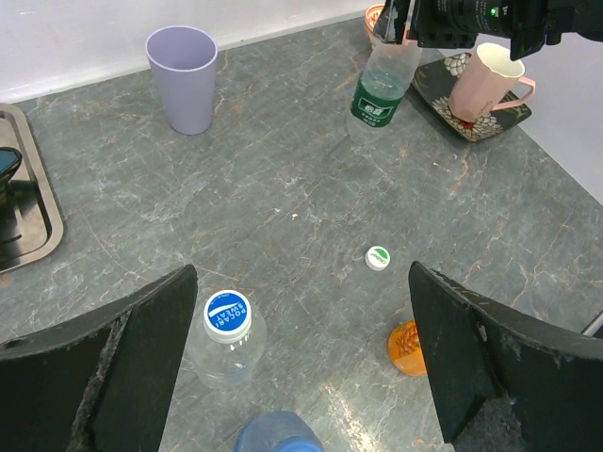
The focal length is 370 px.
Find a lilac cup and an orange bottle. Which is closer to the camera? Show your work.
Lilac cup: at (181, 52), depth ≈ 49.8 cm
Orange bottle: at (405, 352), depth ≈ 41.0 cm
Comparison: 41.0 < 49.8
Closer: orange bottle
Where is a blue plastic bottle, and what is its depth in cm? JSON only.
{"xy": [279, 430], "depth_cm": 22.7}
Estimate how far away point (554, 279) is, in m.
0.55
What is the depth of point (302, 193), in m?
0.54
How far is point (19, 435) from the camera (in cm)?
6.1
